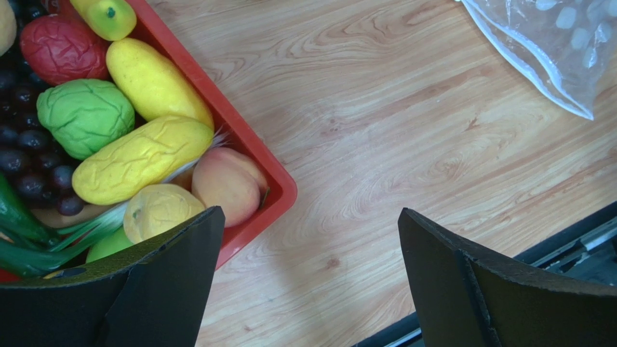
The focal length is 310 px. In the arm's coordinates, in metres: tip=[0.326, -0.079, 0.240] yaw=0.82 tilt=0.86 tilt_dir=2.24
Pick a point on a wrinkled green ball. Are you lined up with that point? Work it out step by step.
Wrinkled green ball: pixel (84, 109)
Where the gripper would land if lowered straight down: (284, 191)
Gap right in the image: about -0.165 m
Gap up in the image: about 0.068 m
Image right, in the arm's axes = (cos(yaw), sin(yaw)) = (cos(0.82), sin(0.82)) = (0.682, 0.731)
Image up, in the arm's axes = (-sin(yaw), cos(yaw)) = (-0.731, 0.682)
Move = gap right * image right + gap up * image up = -0.165 * (0.682, 0.731) + 0.068 * (-0.731, 0.682) = (-0.162, -0.074) m
New position = tip + move = (0.326, -0.079) + (-0.162, -0.074) = (0.164, -0.153) m
Length of the move = sqrt((-0.162)^2 + (-0.074)^2) = 0.178 m
Lined up (within 0.02 m)? 0.178 >= 0.02, so no
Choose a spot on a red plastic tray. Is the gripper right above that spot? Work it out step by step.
Red plastic tray: pixel (153, 32)
Where the gripper would land if lowered straight down: (284, 191)
Gap right in the image: about -0.115 m
Gap up in the image: about 0.138 m
Image right, in the arm's axes = (cos(yaw), sin(yaw)) = (cos(0.82), sin(0.82)) = (0.682, 0.731)
Image up, in the arm's axes = (-sin(yaw), cos(yaw)) = (-0.731, 0.682)
Move = gap right * image right + gap up * image up = -0.115 * (0.682, 0.731) + 0.138 * (-0.731, 0.682) = (-0.179, 0.010) m
New position = tip + move = (0.326, -0.079) + (-0.179, 0.010) = (0.147, -0.069) m
Length of the move = sqrt((-0.179)^2 + 0.010^2) = 0.179 m
Lined up (within 0.02 m)? 0.179 >= 0.02, so no
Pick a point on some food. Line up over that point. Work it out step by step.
Food: pixel (63, 47)
Where the gripper would land if lowered straight down: (284, 191)
Gap right in the image: about -0.190 m
Gap up in the image: about 0.123 m
Image right, in the arm's axes = (cos(yaw), sin(yaw)) = (cos(0.82), sin(0.82)) = (0.682, 0.731)
Image up, in the arm's axes = (-sin(yaw), cos(yaw)) = (-0.731, 0.682)
Move = gap right * image right + gap up * image up = -0.190 * (0.682, 0.731) + 0.123 * (-0.731, 0.682) = (-0.219, -0.055) m
New position = tip + move = (0.326, -0.079) + (-0.219, -0.055) = (0.107, -0.134) m
Length of the move = sqrt((-0.219)^2 + (-0.055)^2) = 0.226 m
Already lined up (within 0.02 m)? 0.226 >= 0.02, so no
